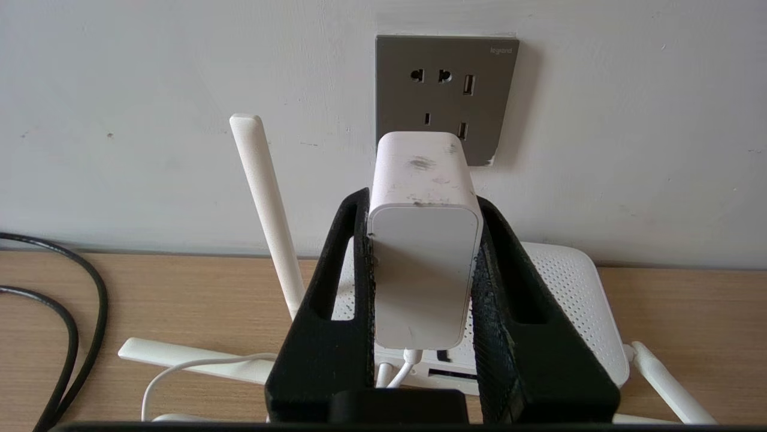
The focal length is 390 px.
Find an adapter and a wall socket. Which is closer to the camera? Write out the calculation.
Adapter: at (423, 240), depth ~ 10.4 cm
Wall socket: at (447, 90), depth ~ 24.1 cm
Comparison: 10.4 < 24.1
Closer: adapter
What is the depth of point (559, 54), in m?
0.233
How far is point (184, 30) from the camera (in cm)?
23.3
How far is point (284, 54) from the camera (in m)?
0.239
